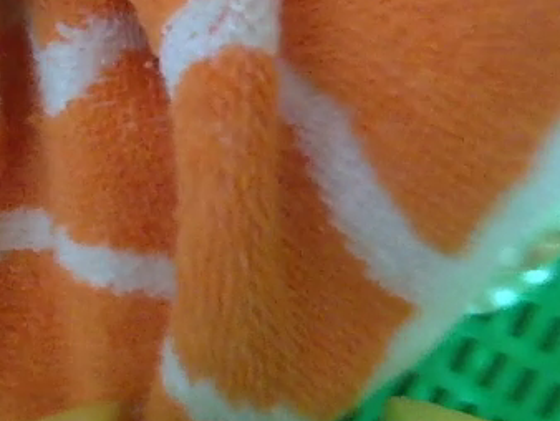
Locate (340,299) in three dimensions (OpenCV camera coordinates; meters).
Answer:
(0.007, 0.011, 0.082)

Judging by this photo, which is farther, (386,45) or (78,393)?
(78,393)

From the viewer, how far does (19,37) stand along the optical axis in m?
0.082

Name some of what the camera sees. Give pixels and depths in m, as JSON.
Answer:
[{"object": "orange towel", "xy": [212, 42], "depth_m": 0.069}]

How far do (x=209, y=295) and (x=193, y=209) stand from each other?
0.035 ft

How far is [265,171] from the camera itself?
0.242 feet

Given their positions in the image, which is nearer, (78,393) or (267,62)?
(267,62)

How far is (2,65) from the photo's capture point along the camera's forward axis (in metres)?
0.083

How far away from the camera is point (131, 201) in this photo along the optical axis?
84mm

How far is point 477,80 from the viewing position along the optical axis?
0.238ft

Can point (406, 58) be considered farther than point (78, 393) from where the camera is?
No

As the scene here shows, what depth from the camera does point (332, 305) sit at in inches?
3.24

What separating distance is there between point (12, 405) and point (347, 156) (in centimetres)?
6.2

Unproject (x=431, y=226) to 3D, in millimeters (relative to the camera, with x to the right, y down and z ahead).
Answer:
(18, 2, 78)

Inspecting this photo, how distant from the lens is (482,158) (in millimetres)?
75

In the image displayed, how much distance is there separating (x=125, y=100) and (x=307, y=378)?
0.043 m

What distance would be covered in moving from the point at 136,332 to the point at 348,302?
29 mm

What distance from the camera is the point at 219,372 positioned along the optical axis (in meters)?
0.080
